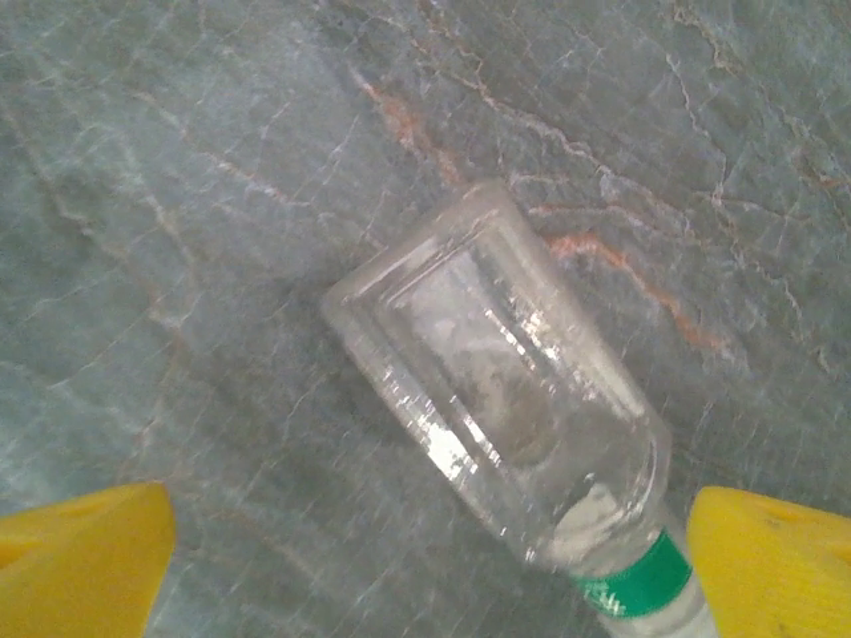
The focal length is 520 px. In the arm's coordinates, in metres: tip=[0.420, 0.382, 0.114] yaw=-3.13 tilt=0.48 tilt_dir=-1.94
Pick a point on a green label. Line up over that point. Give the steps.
Green label: at (640, 590)
Going straight down, the gripper lands at: (382, 412)
Error right in the image ≈ 0.072 m
Error up in the image ≈ -0.048 m
Image right, in the arm's axes = (cos(yaw), sin(yaw)) = (cos(-3.13), sin(-3.13)) = (-1.000, -0.012)
Image up, in the arm's axes = (-sin(yaw), cos(yaw)) = (0.012, -1.000)
Move = error right * image right + error up * image up = 0.072 * (-1.000, -0.012) + (-0.048) * (0.012, -1.000) = (-0.073, 0.047) m
New position = tip + move = (0.420, 0.382) + (-0.073, 0.047) = (0.347, 0.429) m
Length of the move = sqrt((-0.073)^2 + 0.047^2) = 0.087 m
Already lined up (within 0.02 m)? 0.087 >= 0.02, so no
